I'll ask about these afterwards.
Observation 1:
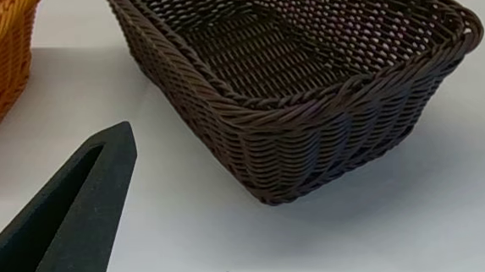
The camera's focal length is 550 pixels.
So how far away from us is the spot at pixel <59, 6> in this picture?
Approximately 25.8 inches.
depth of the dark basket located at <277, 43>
Approximately 20.8 inches.
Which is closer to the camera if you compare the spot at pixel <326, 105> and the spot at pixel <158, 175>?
The spot at pixel <326, 105>.
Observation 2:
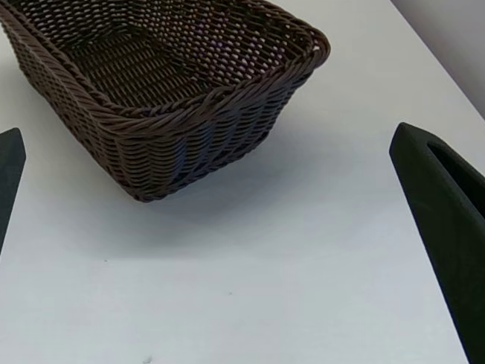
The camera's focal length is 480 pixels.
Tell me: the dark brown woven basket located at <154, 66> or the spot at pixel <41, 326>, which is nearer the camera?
The spot at pixel <41, 326>.
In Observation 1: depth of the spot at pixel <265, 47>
Approximately 20.6 inches.
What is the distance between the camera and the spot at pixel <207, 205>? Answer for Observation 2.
Approximately 14.6 inches.
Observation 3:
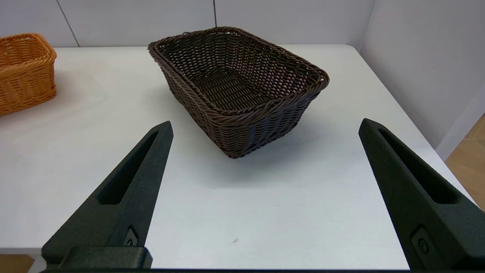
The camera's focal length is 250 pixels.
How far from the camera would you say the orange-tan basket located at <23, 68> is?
Approximately 17.7 inches.
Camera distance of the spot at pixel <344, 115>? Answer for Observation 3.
Approximately 17.6 inches.
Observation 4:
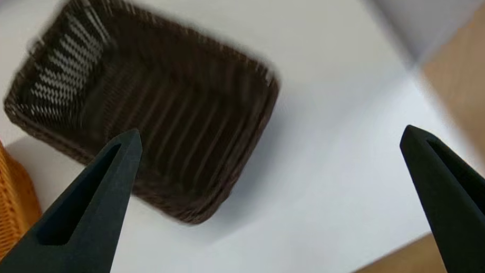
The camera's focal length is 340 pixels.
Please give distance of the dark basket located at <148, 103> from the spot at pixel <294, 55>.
Approximately 8.8 inches.
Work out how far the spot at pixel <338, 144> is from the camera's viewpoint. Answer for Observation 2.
Approximately 17.2 inches.
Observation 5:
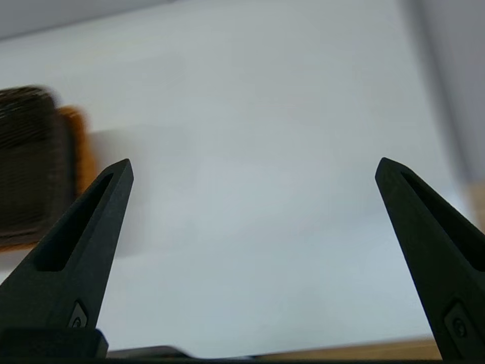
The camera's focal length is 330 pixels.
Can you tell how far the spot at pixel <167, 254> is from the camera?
Approximately 20.0 inches.
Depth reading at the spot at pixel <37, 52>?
Approximately 25.3 inches.
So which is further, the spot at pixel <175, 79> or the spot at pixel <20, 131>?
The spot at pixel <175, 79>.
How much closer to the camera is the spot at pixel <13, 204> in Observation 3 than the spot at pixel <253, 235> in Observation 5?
7.5 inches.
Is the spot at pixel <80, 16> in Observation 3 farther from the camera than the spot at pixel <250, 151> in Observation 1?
Yes.
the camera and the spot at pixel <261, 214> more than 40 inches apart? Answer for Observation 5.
No.
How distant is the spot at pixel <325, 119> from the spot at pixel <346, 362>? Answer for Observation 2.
Approximately 9.4 inches.
